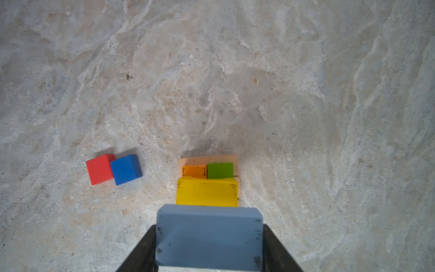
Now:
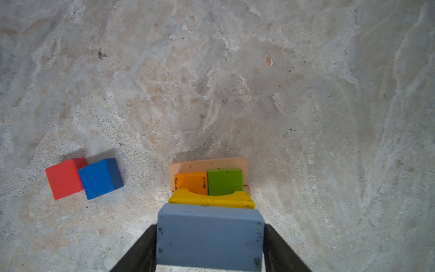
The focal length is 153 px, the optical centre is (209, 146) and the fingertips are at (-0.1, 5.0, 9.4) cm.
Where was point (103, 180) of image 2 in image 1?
[128, 171]
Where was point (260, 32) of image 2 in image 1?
[248, 60]
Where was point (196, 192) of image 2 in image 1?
[198, 178]
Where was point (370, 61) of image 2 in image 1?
[334, 81]
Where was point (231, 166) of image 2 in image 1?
[225, 161]
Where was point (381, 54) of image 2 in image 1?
[343, 75]
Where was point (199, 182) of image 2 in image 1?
[200, 171]
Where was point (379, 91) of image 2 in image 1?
[342, 104]
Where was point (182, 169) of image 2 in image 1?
[188, 162]
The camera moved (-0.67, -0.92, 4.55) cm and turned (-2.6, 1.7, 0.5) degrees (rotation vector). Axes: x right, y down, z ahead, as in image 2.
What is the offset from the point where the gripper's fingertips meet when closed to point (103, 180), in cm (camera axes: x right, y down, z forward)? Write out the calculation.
In image 1: (128, 171)
Lens distortion: small
Without the rotation = (128, 171) rotated by (2.6, -1.7, -0.5) degrees = (123, 165)
Parallax in x = 123 - 103 = 20 px
Pixels from centre = 123 - 209 = -86 px
Depth = (focal length * move right - pixels from centre * move ahead) / parallax = (153 * (-0.67) - (-86) * 4.55) / 20 = (-102.51 - (-391.3)) / 20 = 288.79 / 20 = 14.4 cm
Right of the camera ~ -10.0 cm
Down from the camera ~ 2.9 cm
From the fingertips = (right, down, depth) - fingertips = (-10.0, 2.9, 14.4) - (-0.1, 5.0, 9.4) = (-9.9, -2.1, 5.0) cm
Is that point where the fingertips would close? no
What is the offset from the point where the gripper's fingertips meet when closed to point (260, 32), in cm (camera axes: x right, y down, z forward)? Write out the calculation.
In image 1: (248, 60)
Lens distortion: small
Without the rotation = (248, 60) rotated by (2.6, -1.7, -0.5) degrees = (243, 51)
Parallax in y = 51 - 32 = 19 px
Pixels from centre = 51 - 146 = -95 px
Depth = (focal length * move down - pixels from centre * move ahead) / parallax = (153 * (-0.92) - (-95) * 4.55) / 19 = (-140.76 - (-432.25)) / 19 = 291.49 / 19 = 15.3 cm
Right of the camera ~ 5.1 cm
Down from the camera ~ -10.7 cm
From the fingertips = (right, down, depth) - fingertips = (5.1, -10.7, 15.3) - (-0.1, 5.0, 9.4) = (5.2, -15.7, 5.9) cm
Is that point where the fingertips would close? no
